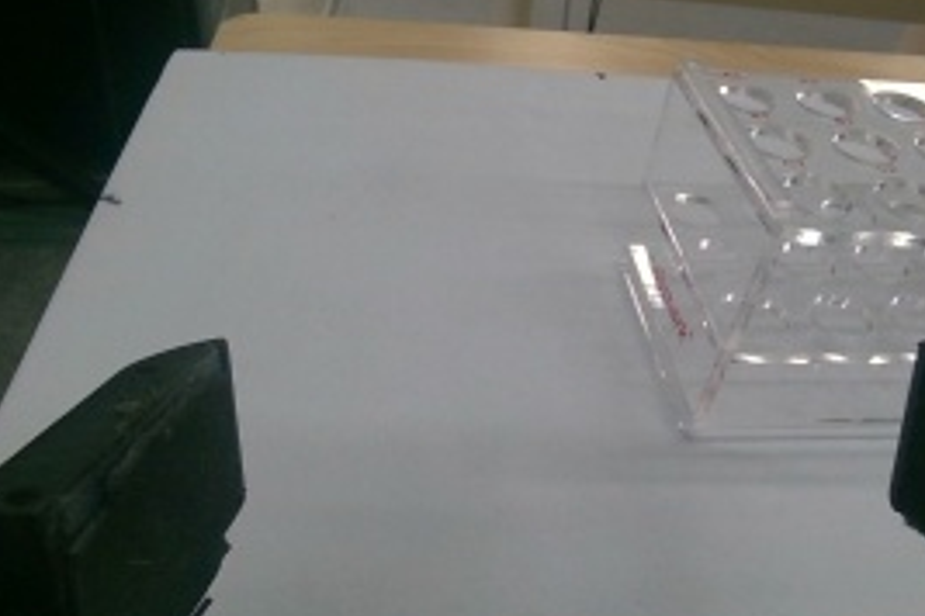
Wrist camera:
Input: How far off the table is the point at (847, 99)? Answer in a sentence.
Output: Measured up from the table, the point at (847, 99) is at 2.8 inches.
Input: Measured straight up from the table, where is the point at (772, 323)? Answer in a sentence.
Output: The point at (772, 323) is 1.3 inches above the table.
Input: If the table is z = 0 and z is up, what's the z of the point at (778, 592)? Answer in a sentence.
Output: The point at (778, 592) is 0.0 inches above the table.
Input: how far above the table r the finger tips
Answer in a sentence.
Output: The fingertips are 3.1 inches off the table.
